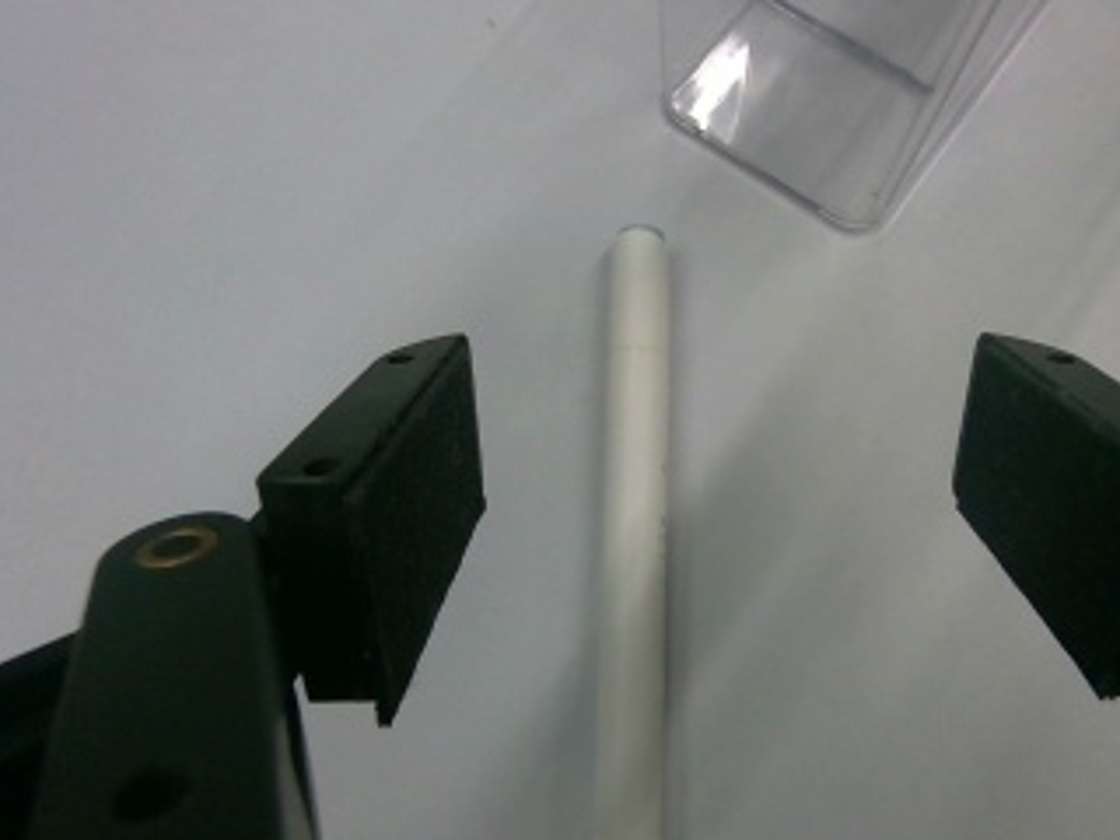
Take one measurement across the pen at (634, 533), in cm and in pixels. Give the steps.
Actual size ≈ 1.3 cm
Edges: (602, 533), (665, 534)
Size in pixels = √((665 - 602)² + (534 - 533)²) = 63 px
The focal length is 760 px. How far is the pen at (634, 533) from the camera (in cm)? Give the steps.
Distance = focal length · actual size / size in pixels = 760 · 1.3 / 63 = 15.7 cm
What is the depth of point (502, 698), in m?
0.156
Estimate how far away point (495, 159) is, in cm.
18.7
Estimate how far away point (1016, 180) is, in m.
0.181
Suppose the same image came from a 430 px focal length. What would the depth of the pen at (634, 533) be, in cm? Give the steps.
Distance = focal length · actual size / size in pixels = 430 · 1.3 / 63 = 8.9 cm
